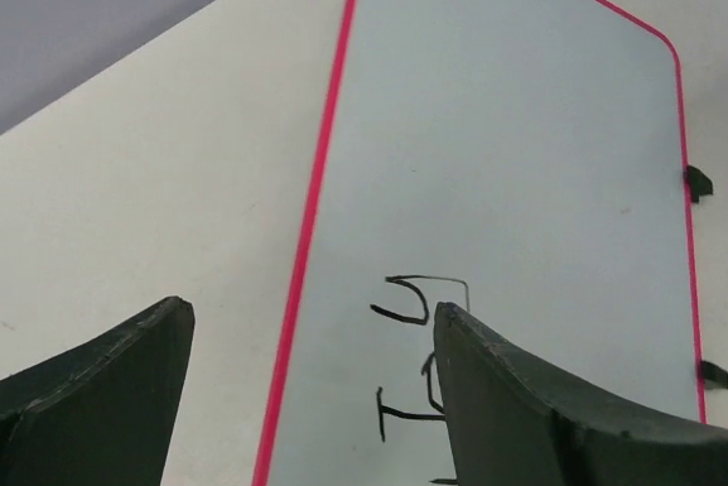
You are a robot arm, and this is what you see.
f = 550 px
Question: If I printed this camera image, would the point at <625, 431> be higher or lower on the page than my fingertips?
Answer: lower

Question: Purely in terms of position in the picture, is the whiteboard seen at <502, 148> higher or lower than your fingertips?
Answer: higher

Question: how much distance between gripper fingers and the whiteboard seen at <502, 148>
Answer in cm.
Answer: 24.6cm

